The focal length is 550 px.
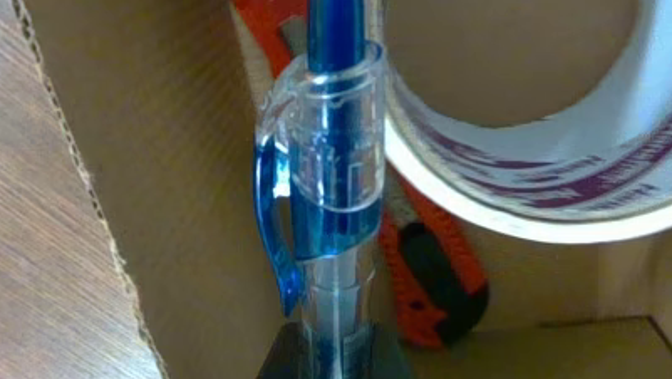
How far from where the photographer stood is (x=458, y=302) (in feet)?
0.680

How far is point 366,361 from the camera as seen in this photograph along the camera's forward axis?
0.271 feet

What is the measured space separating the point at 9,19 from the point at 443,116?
0.471 ft

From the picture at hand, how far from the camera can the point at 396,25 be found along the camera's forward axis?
16.5 cm

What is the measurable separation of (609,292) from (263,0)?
16.4cm

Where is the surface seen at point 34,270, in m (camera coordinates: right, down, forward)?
(-0.119, 0.032, 0.217)

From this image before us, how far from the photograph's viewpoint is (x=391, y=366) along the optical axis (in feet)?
0.251

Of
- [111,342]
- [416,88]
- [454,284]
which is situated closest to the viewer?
[416,88]

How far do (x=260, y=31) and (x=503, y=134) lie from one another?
8.4 cm

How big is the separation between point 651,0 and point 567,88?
0.034m

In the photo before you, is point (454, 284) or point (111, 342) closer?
point (454, 284)

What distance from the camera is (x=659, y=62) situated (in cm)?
15.1

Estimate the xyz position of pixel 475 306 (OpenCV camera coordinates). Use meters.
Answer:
(0.052, 0.044, 0.208)

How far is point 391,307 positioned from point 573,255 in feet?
0.229

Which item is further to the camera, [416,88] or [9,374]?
[9,374]

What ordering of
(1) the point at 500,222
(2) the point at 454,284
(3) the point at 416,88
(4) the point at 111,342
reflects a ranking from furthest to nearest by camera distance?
1. (4) the point at 111,342
2. (2) the point at 454,284
3. (3) the point at 416,88
4. (1) the point at 500,222

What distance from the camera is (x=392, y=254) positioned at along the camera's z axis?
0.198 metres

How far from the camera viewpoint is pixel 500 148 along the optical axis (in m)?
0.167

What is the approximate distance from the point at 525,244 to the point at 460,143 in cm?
5.6

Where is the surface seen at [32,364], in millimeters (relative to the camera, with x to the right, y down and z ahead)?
(-132, 76, 242)

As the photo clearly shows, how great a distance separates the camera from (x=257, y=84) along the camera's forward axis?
174 mm

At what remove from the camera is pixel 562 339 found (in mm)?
208
